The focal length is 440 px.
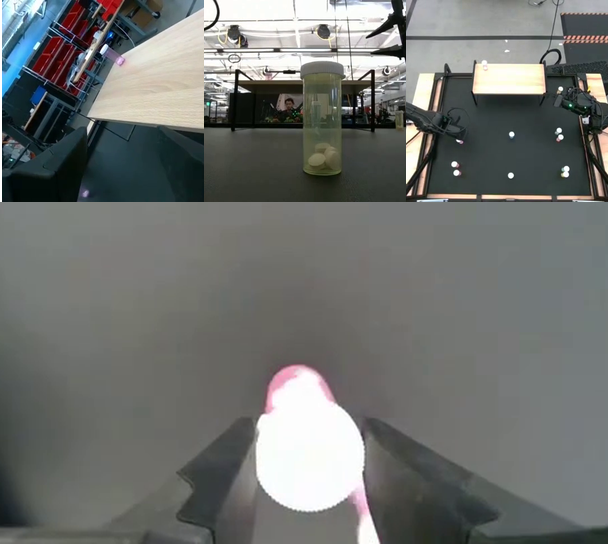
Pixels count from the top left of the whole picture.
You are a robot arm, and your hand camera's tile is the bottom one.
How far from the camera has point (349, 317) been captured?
0.162 meters

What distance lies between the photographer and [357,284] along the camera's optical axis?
160mm

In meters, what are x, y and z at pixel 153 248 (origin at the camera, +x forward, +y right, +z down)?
(0.146, -0.053, -0.044)

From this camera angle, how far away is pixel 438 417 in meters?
0.177

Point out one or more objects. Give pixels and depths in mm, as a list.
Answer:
- pink bottle [305,446]: 94 mm

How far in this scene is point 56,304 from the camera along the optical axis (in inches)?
5.73

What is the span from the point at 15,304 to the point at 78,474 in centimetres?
6.8

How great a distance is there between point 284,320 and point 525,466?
0.118m

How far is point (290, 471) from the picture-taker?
0.094 meters

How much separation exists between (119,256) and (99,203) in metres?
0.018

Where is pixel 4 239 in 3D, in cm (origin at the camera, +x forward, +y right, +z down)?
(13.8, -10.2, -4.6)

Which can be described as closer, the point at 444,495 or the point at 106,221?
the point at 444,495

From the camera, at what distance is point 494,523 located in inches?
2.35

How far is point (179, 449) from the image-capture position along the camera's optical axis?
0.165m

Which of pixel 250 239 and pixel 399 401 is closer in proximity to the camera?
pixel 250 239

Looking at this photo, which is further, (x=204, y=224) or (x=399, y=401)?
(x=399, y=401)

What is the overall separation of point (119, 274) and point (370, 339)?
0.308 feet

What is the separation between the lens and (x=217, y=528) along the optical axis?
0.200ft
